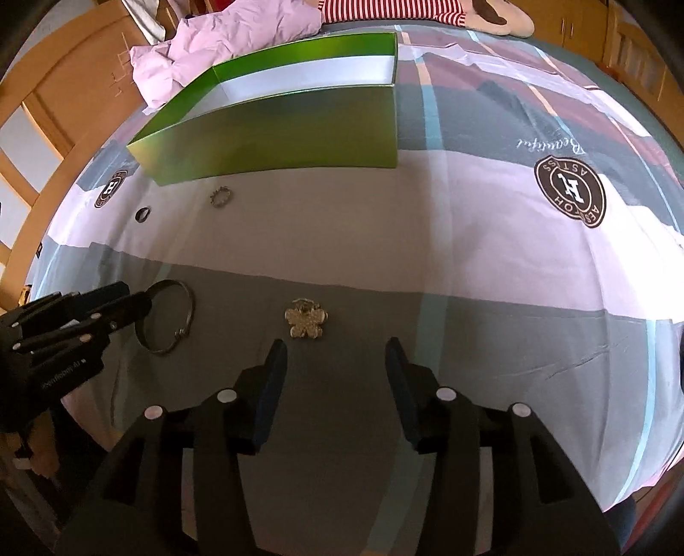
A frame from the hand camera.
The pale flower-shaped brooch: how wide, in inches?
My estimate is 0.9 inches.
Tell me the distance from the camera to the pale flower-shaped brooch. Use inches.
It's about 5.6 inches away.
